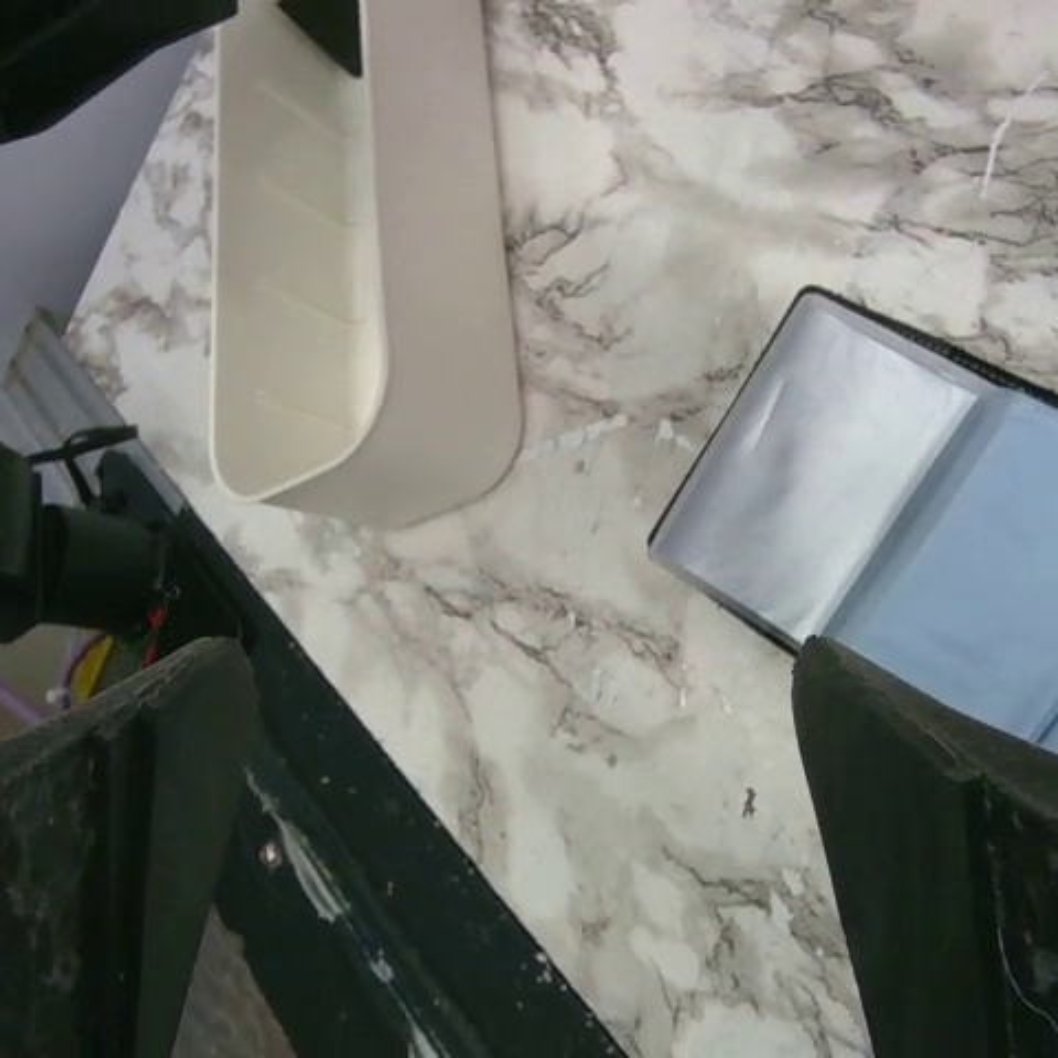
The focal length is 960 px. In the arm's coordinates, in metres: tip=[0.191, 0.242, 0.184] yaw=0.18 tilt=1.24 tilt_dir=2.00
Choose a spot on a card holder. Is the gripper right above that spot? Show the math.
Card holder: pixel (1050, 583)
Spot straight below the gripper: (885, 727)
Offset right in the image: about 0.051 m
Offset up in the image: about 0.033 m
Image right, in the arm's axes = (cos(yaw), sin(yaw)) = (cos(0.18), sin(0.18)) = (0.984, 0.179)
Image up, in the arm's axes = (-sin(yaw), cos(yaw)) = (-0.179, 0.984)
Move = offset right * image right + offset up * image up = 0.051 * (0.984, 0.179) + 0.033 * (-0.179, 0.984) = (0.044, 0.042) m
Target = tip + move = (0.191, 0.242) + (0.044, 0.042) = (0.235, 0.284) m
Distance to move = sqrt(0.044^2 + 0.042^2) = 0.061 m
Lined up (within 0.02 m)? 0.061 >= 0.02, so no
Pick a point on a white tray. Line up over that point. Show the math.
White tray: pixel (342, 285)
Spot straight below the gripper: (885, 727)
Offset right in the image: about -0.230 m
Offset up in the image: about 0.222 m
Image right, in the arm's axes = (cos(yaw), sin(yaw)) = (cos(0.18), sin(0.18)) = (0.984, 0.179)
Image up, in the arm's axes = (-sin(yaw), cos(yaw)) = (-0.179, 0.984)
Move = offset right * image right + offset up * image up = -0.230 * (0.984, 0.179) + 0.222 * (-0.179, 0.984) = (-0.266, 0.177) m
Target = tip + move = (0.191, 0.242) + (-0.266, 0.177) = (-0.075, 0.419) m
Distance to move = sqrt((-0.266)^2 + 0.177^2) = 0.320 m
Lined up before moving (within 0.02 m)? 0.320 >= 0.02, so no
